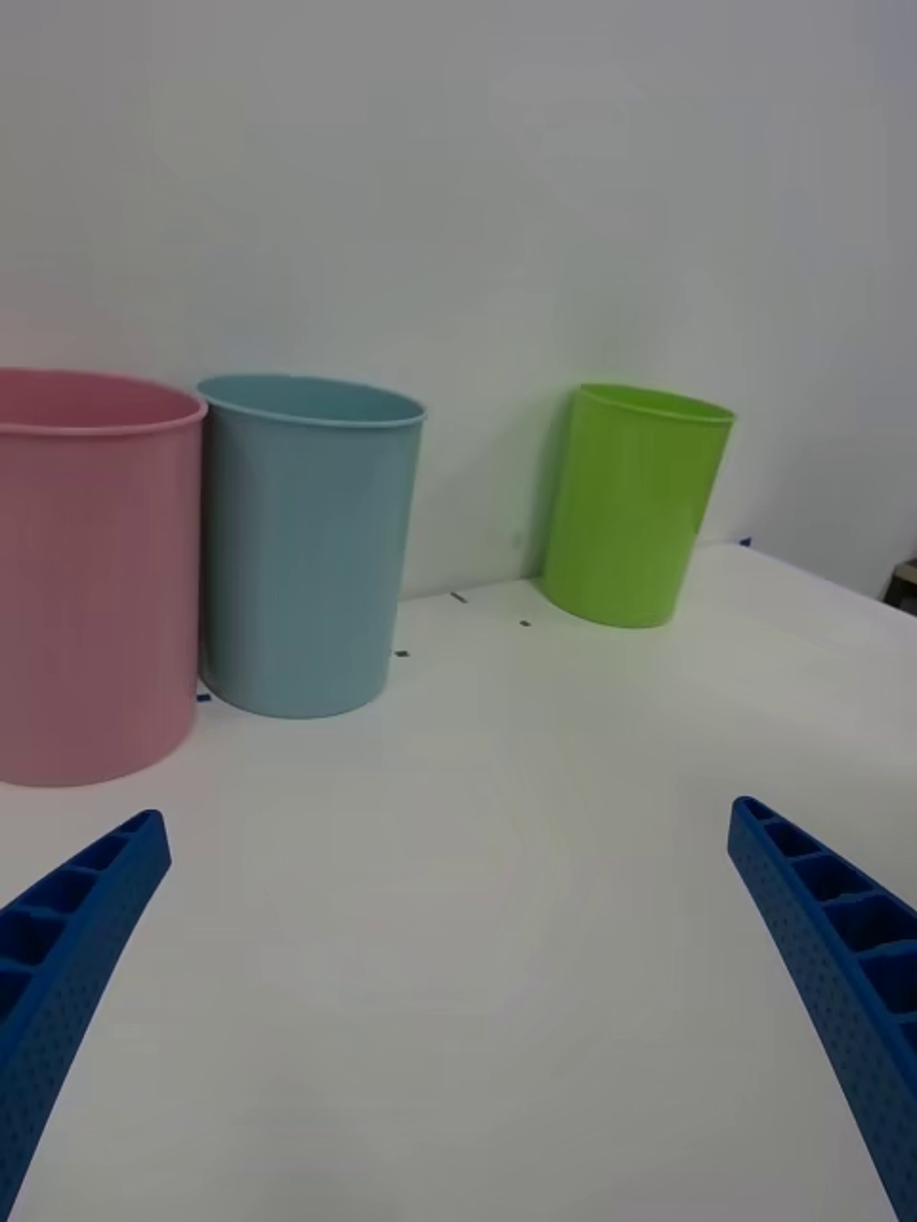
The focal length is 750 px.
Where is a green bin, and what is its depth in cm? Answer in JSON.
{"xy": [629, 506], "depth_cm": 73.6}
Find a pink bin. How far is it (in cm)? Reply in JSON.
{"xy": [88, 573], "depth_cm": 40.7}
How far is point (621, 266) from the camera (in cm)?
74.4
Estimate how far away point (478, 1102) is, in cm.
31.9
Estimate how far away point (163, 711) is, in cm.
48.3
